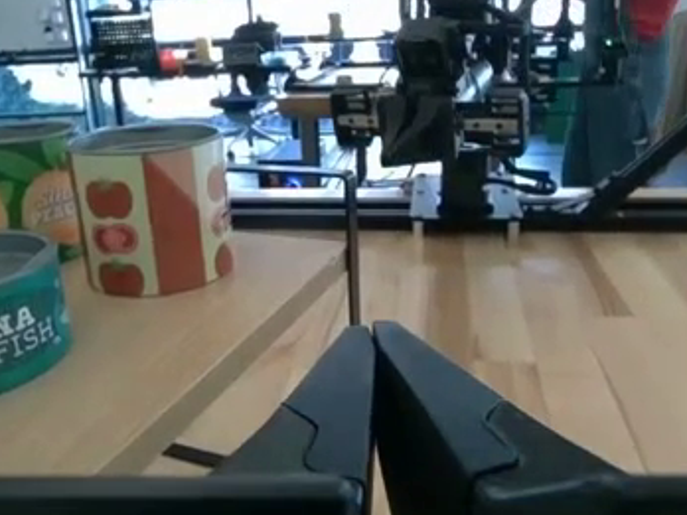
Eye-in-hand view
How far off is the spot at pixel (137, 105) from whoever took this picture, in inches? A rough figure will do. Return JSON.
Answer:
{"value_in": 155}
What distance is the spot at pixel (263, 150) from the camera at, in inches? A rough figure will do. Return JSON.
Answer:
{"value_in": 141}
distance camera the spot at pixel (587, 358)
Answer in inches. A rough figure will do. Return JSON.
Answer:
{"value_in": 19}
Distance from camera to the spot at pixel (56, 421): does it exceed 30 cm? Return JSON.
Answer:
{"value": false}
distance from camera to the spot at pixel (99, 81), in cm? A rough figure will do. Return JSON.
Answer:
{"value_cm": 395}
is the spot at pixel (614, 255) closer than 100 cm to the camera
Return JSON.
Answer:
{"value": true}
